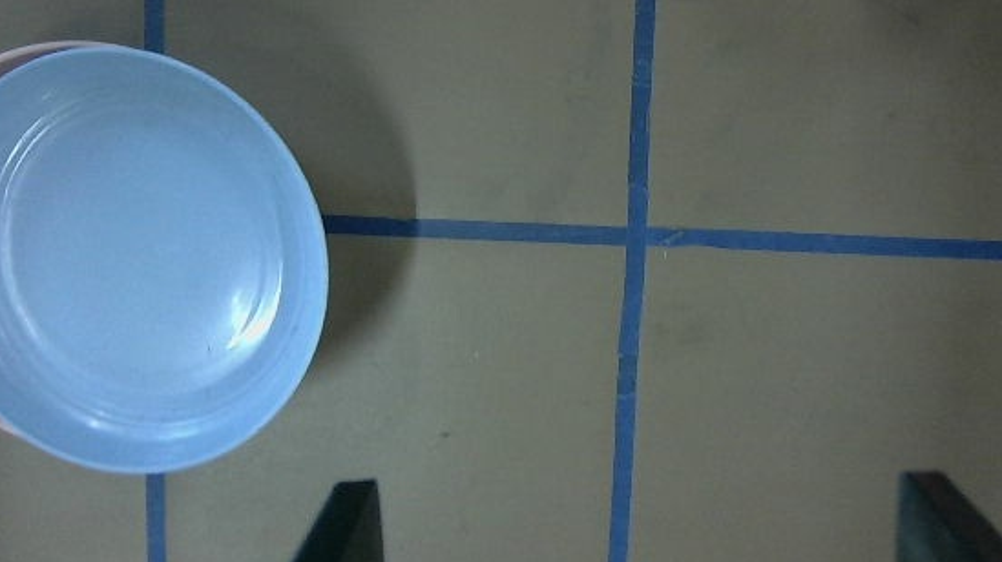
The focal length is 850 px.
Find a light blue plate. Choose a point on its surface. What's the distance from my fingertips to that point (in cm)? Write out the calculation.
Where the fingertips would meet: at (633, 495), depth ~ 16.0 cm
Light blue plate: at (156, 261), depth ~ 43.1 cm
Forward = object depth - fingertip depth = 43.1 - 16.0 = 27.1 cm
Right of the fingertips ~ -22.3 cm
Down from the fingertips ~ -2.1 cm
Distance = sqrt(forward**2 + right**2 + down**2) = sqrt(27.1**2 + (-22.3)**2 + (-2.1)**2) = 35.2 cm
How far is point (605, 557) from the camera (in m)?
0.451
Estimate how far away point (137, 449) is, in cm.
41.6
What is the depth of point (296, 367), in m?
0.407
